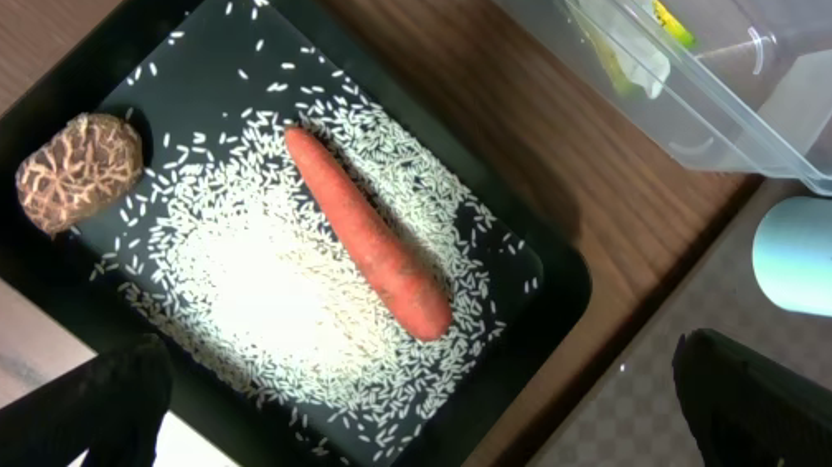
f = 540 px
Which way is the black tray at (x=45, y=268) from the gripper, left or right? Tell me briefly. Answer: The black tray at (x=45, y=268) is positioned to the gripper's left.
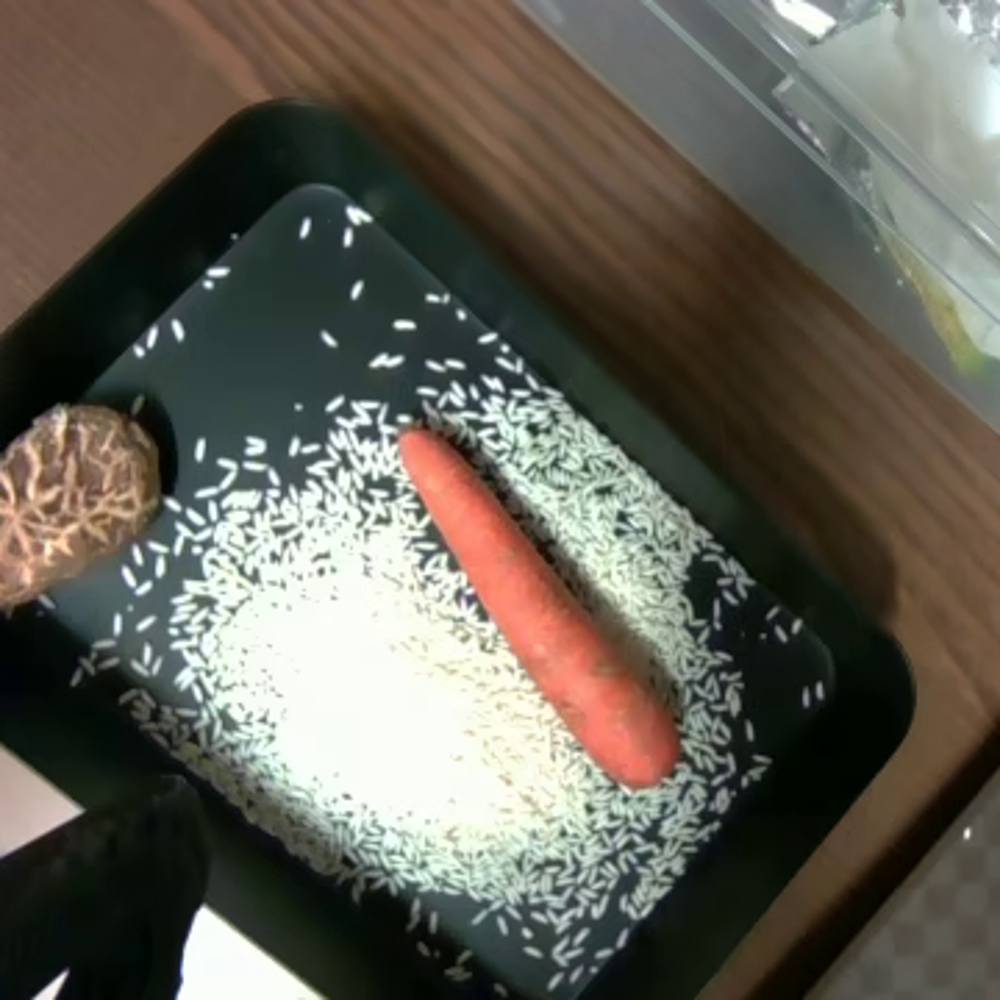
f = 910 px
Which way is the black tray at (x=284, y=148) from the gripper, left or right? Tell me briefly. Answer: The black tray at (x=284, y=148) is positioned to the gripper's left.
